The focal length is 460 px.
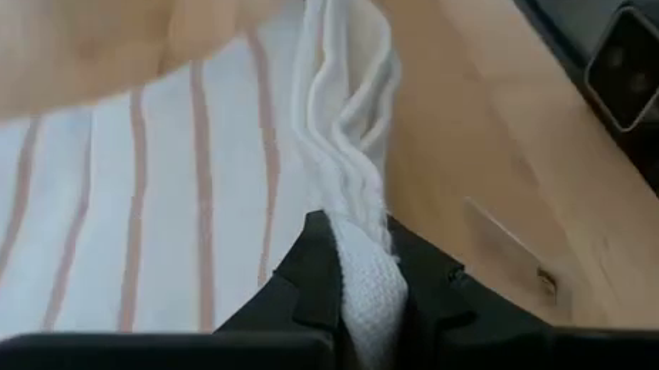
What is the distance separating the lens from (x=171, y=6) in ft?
1.106

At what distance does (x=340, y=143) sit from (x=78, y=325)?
0.391 feet

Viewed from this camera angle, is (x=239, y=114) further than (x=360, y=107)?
Yes

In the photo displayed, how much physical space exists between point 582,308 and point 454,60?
0.508 feet

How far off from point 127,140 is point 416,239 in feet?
0.593

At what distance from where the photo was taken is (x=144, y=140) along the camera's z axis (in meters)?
0.224

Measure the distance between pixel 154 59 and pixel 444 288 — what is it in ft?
0.904

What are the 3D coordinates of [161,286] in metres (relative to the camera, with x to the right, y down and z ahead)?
(-0.063, 0.038, 0.171)

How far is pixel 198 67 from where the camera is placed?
10.17 inches

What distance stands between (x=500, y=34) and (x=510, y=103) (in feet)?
0.214

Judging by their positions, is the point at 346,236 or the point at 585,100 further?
the point at 585,100

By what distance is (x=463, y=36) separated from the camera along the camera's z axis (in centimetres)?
28.7

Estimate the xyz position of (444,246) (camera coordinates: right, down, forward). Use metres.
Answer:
(0.046, 0.025, 0.191)

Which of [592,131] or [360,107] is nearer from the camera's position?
[360,107]

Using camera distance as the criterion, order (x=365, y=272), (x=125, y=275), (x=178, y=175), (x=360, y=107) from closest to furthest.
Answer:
(x=365, y=272) → (x=360, y=107) → (x=125, y=275) → (x=178, y=175)

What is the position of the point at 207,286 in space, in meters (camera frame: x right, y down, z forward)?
(-0.045, 0.037, 0.170)

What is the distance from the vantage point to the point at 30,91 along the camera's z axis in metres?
0.279

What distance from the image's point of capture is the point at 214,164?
20.9cm

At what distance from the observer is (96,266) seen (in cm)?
17.8

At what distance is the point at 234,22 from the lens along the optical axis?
315 mm

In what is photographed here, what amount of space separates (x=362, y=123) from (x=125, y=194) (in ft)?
0.412

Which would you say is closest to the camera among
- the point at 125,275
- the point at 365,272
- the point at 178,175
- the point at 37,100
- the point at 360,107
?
the point at 365,272

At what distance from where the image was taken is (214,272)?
0.174m
